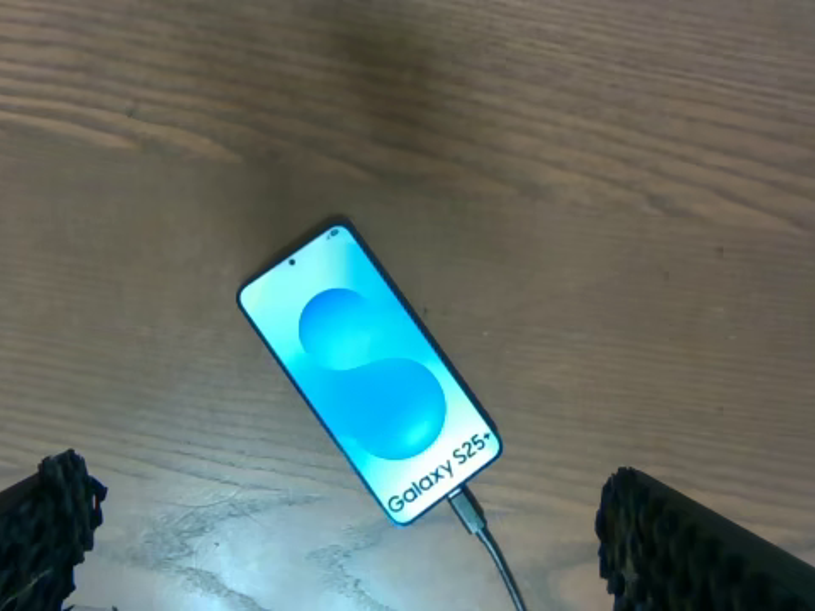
how much distance between gripper fingers and the phone @ column 370, row 372
About 20.4cm.
